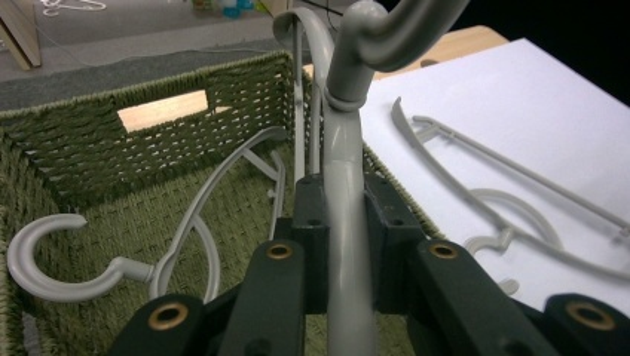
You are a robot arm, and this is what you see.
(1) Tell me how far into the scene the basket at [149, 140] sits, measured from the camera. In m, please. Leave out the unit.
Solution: 0.323
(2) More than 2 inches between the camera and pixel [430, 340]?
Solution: yes
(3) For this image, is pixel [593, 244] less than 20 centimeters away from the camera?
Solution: no
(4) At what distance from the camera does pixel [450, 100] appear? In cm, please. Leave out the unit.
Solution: 51.7
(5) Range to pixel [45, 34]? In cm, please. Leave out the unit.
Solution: 150.3
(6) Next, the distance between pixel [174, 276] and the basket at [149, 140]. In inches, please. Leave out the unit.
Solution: 5.4
